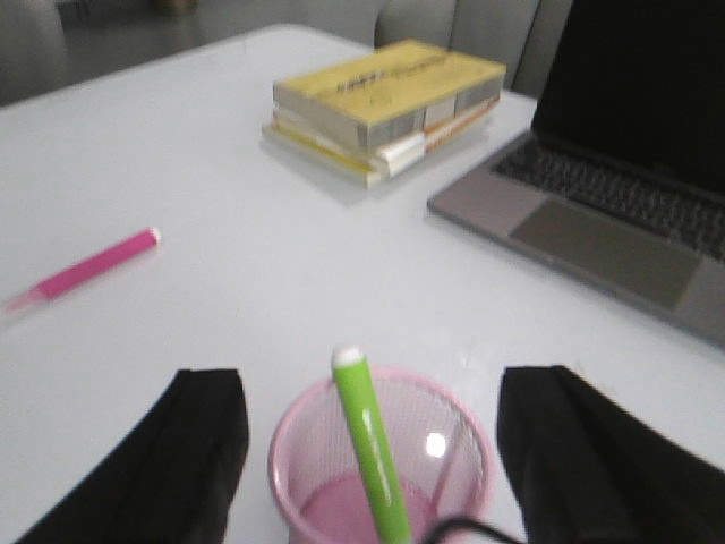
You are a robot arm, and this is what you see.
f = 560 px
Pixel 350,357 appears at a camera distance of 0.231 m.
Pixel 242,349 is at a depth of 0.384 m.
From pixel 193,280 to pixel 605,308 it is 0.317 m.
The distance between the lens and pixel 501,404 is 0.110 m.
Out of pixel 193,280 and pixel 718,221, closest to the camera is pixel 193,280.
